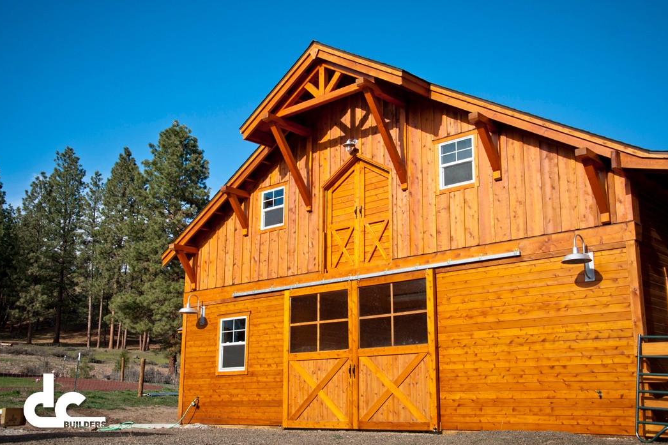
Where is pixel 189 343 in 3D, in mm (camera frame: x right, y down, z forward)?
(-3853, 3215, 16458)

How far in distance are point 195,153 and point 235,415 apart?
1086 inches

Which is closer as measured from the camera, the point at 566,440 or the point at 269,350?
the point at 566,440

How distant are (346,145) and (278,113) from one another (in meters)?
1.89

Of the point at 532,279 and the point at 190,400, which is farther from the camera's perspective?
the point at 190,400

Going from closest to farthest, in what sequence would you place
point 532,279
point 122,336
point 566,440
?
point 566,440, point 532,279, point 122,336

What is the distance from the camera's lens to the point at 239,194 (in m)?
15.9

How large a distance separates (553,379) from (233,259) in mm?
8776

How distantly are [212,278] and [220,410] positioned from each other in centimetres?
342

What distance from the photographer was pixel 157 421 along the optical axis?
54.9ft

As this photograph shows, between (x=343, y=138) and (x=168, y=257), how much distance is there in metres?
6.33

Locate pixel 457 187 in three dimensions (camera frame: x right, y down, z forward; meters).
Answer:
(2.41, -0.68, 12.04)

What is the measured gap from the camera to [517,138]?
11444mm

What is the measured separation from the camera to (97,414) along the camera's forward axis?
17857mm

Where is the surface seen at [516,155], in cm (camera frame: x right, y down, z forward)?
(337, -123, 1138)

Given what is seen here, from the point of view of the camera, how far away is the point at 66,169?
189 ft

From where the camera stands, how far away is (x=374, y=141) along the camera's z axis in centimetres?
1375

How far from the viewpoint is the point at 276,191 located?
15.7 metres

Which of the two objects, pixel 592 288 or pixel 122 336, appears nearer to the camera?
pixel 592 288

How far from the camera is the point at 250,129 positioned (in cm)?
1521

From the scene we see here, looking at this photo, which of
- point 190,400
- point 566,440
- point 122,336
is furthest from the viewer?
point 122,336

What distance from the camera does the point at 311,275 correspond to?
14.1 meters

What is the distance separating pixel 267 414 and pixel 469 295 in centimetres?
585
